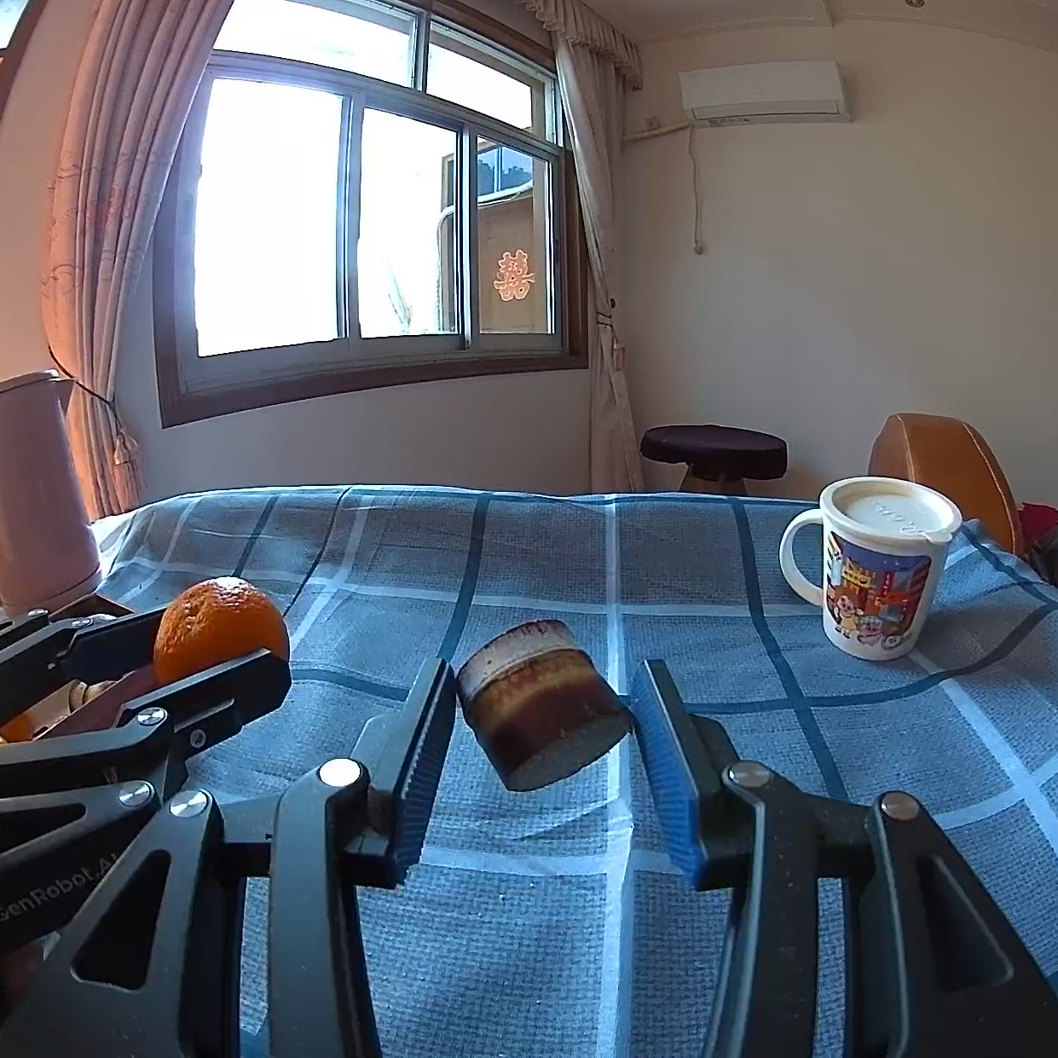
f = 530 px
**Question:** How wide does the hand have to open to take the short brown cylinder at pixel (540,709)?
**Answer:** Something like 0.030 m.

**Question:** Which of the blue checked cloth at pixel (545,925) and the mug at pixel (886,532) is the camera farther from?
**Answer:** The mug sits farther back.

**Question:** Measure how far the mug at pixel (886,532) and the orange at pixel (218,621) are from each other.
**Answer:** Somewhere around 0.314 m.

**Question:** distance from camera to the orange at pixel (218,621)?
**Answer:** 0.128 m or so.

